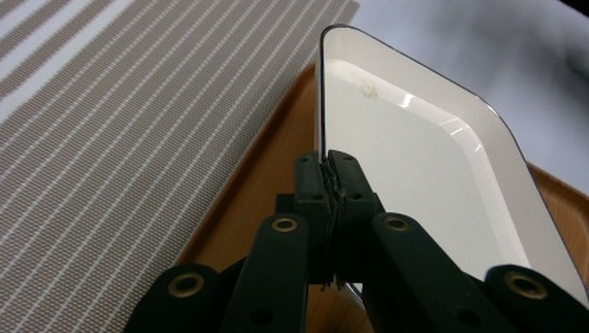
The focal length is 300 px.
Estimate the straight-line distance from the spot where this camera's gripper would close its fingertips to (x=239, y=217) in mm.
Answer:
95

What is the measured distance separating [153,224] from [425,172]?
0.563ft

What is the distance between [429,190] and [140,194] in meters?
0.18

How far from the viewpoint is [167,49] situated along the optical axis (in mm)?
226

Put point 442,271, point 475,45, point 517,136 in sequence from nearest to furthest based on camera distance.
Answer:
point 442,271 → point 517,136 → point 475,45

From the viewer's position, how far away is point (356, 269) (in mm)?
78

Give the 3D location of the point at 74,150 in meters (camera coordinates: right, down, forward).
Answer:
(-0.142, -0.011, 0.192)

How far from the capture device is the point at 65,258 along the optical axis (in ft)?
0.57

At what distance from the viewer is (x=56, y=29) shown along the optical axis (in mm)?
216

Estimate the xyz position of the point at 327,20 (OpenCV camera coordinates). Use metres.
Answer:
(0.028, -0.127, 0.260)

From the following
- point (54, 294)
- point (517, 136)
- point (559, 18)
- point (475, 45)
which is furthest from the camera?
point (559, 18)

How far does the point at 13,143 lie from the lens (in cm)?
18.8

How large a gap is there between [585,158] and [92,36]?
1.347ft

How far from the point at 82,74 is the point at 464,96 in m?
0.27

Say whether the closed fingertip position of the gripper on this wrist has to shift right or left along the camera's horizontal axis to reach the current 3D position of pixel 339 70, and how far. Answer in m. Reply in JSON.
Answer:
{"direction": "right", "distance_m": 0.020}

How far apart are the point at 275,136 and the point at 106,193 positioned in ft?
0.38

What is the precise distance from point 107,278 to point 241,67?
0.17 metres

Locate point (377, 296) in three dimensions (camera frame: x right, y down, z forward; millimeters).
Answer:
(19, 29, 68)

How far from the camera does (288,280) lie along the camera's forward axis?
0.06 metres

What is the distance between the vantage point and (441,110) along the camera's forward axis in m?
0.21

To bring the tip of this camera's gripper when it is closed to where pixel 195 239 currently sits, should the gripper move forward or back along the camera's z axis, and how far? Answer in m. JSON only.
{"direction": "forward", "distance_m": 0.062}

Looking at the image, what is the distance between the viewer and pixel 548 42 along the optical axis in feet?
0.97

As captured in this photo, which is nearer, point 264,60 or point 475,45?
point 264,60

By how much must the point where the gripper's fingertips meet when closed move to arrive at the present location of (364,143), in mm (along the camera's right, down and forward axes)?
(32, -21, 66)

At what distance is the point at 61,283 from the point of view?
0.17 metres

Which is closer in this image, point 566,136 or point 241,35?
point 241,35

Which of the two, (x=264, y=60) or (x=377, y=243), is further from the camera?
(x=264, y=60)
